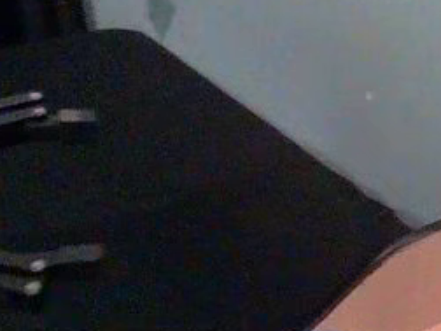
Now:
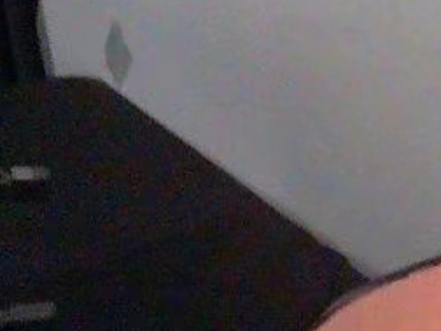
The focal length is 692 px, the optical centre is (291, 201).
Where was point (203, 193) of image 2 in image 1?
[247, 144]
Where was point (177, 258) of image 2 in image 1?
[221, 207]
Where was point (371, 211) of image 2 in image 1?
[421, 162]
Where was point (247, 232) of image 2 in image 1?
[291, 183]
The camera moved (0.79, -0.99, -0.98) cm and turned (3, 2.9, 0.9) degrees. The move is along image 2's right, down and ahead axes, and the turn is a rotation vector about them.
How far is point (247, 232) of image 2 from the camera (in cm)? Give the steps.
Match in image 1: (291, 183)
Lens distortion: small
With the camera's turn undone = (291, 183) rotated by (-3, -2.9, -0.9) degrees = (256, 220)
Parallax in y = 220 - 232 = -12 px
Pixels from centre = 220 - 201 = 19 px
Depth = (focal length * move down - pixels from centre * move ahead) / parallax = (692 * (-0.99) - 19 * (-0.98)) / (-12) = (-685.08 - (-18.62)) / (-12) = -666.46 / (-12) = 55.5 cm
